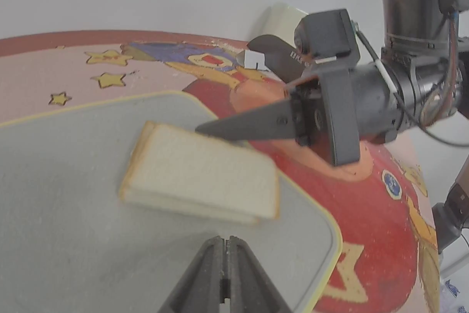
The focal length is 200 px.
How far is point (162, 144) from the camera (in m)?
0.103
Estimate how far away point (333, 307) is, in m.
0.081
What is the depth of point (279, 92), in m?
0.317
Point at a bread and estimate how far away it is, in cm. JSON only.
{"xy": [181, 170], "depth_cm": 10.0}
